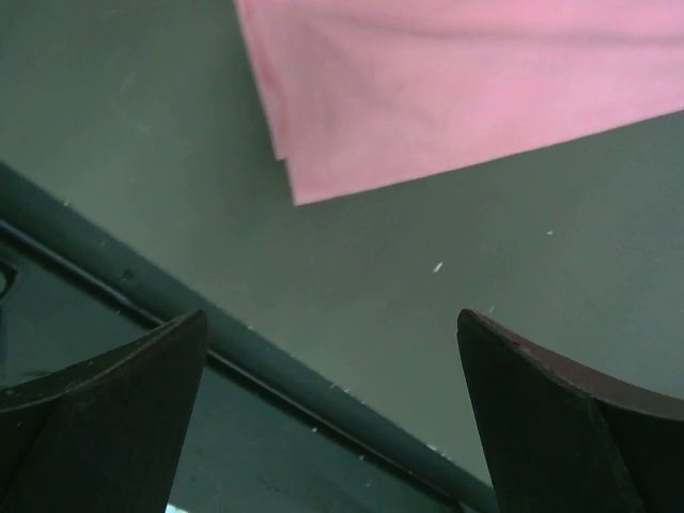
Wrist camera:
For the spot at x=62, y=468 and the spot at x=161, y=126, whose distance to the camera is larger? the spot at x=161, y=126
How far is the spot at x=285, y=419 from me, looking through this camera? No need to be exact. 13 in
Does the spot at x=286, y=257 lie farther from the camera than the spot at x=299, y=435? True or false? false
